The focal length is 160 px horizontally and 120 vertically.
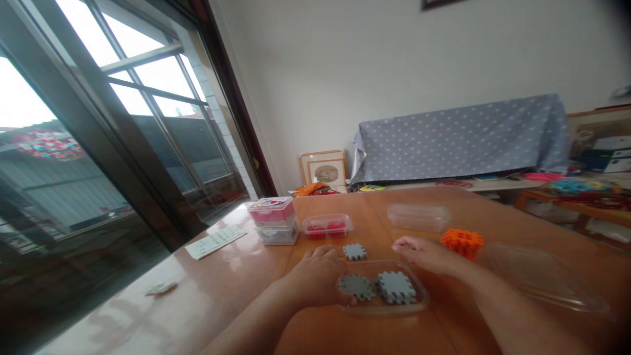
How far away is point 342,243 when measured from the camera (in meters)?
0.51

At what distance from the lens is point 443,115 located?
4.029 ft

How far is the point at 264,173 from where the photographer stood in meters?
1.63

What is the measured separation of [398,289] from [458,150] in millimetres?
1560

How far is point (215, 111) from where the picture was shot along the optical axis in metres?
1.47

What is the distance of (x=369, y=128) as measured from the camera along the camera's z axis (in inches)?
52.08

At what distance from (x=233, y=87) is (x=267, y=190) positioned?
1.17 meters

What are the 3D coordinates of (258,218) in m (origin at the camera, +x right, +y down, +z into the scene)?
(-0.175, 0.167, 0.486)

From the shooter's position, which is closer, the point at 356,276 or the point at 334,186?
the point at 356,276

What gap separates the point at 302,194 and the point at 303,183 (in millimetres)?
343

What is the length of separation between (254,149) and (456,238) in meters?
1.55

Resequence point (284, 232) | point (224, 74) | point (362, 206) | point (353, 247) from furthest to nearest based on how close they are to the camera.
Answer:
point (224, 74) > point (362, 206) > point (284, 232) > point (353, 247)

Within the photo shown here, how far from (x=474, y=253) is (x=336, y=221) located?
1.124 feet

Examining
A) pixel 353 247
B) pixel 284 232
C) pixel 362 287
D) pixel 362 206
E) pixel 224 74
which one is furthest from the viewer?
pixel 224 74

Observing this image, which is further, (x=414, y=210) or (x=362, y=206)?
(x=362, y=206)

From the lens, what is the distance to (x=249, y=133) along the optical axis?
4.819 feet

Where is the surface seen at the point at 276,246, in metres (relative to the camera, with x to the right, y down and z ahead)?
(-0.129, 0.301, 0.514)

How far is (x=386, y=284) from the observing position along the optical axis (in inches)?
11.68

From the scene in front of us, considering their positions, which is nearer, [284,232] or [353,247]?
[353,247]

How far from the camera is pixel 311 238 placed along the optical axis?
1.701 feet

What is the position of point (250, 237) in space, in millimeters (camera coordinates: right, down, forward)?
(-248, 305, 602)

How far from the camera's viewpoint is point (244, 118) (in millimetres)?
1418

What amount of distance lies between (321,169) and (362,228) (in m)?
1.21
